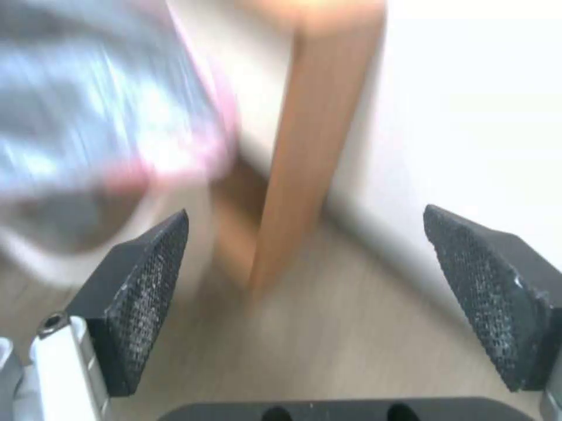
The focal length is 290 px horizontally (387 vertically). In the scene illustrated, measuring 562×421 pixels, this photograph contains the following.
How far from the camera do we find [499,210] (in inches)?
21.49

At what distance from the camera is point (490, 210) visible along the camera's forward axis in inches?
21.82

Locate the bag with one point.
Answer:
[88,117]

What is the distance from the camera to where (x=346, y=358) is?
0.668m
